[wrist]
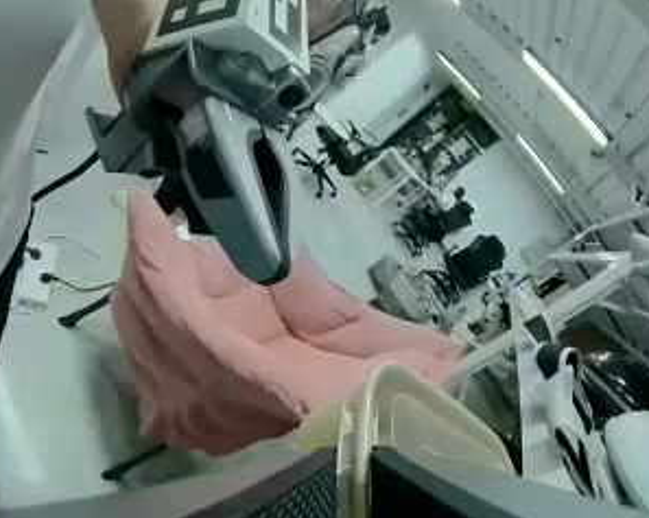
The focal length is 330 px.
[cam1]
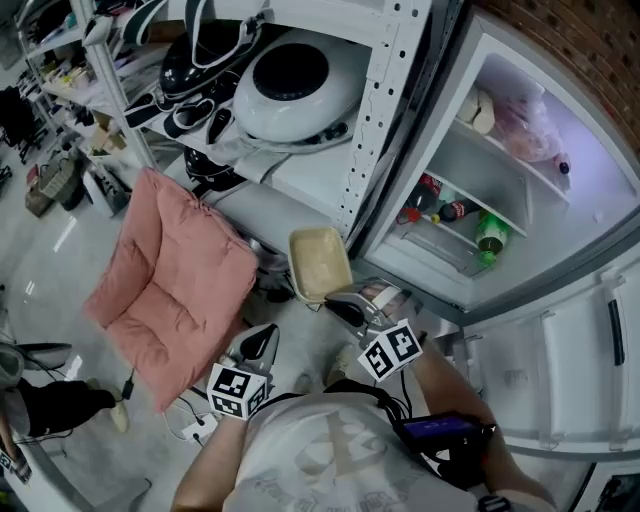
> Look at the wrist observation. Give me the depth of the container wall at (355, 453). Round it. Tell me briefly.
Roughly 0.11 m from the viewpoint.
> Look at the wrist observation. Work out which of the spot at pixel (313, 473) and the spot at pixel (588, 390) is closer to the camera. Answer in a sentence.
That's the spot at pixel (313, 473).
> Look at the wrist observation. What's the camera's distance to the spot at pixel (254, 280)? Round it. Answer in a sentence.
The depth is 0.18 m.
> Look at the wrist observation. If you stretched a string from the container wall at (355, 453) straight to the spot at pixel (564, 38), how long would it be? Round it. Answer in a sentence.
That's roughly 3.63 m.
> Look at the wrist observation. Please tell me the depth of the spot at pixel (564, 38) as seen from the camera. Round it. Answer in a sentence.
Its depth is about 2.22 m.
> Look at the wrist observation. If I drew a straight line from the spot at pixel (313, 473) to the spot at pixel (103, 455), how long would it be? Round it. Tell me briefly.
About 1.04 m, straight-line.
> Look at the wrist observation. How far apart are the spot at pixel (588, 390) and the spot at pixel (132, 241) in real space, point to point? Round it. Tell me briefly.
Just about 0.99 m.
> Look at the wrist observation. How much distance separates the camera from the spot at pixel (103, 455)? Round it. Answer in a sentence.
The camera is 0.76 m from the spot at pixel (103, 455).
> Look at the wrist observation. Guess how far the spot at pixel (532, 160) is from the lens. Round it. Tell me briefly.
Somewhere near 3.89 m.
